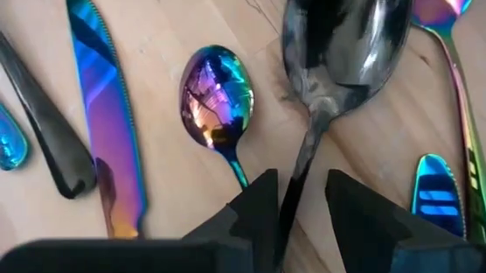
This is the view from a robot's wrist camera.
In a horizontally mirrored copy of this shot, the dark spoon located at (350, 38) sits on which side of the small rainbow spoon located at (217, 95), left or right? left
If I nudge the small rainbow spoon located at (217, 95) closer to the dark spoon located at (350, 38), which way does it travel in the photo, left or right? right
